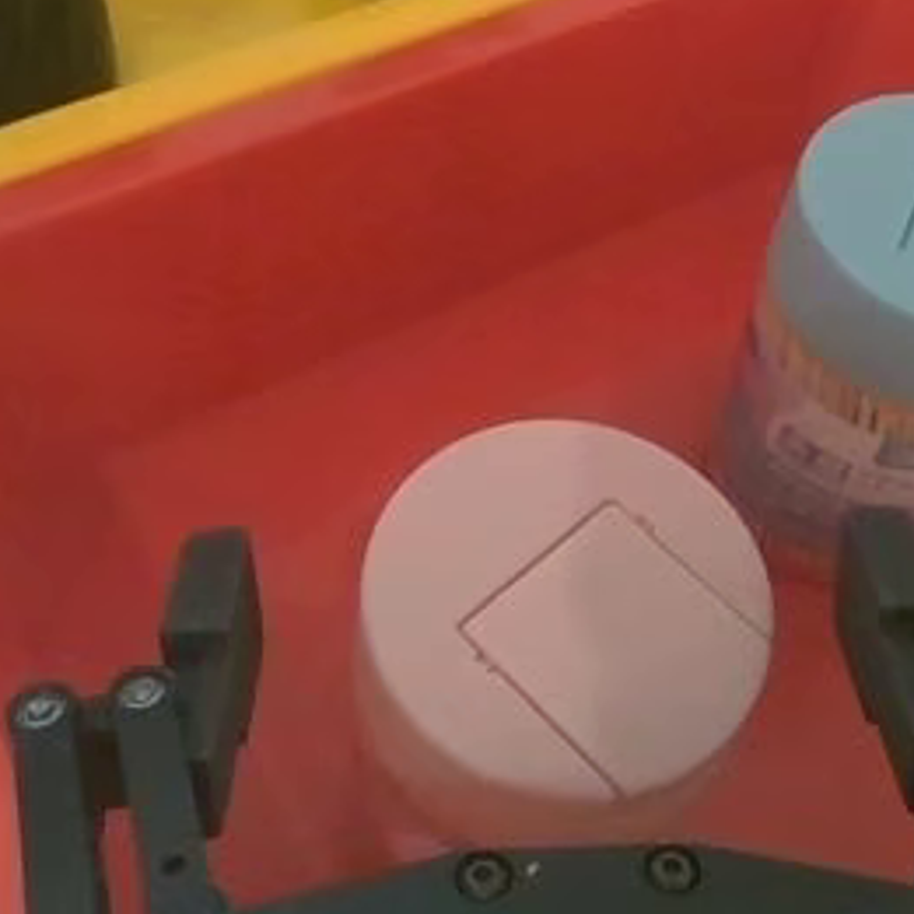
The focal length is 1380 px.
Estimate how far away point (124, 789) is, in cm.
14.1
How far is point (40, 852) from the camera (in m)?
0.129
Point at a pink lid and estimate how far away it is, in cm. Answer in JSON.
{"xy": [569, 607], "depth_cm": 15.8}
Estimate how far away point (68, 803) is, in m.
0.134
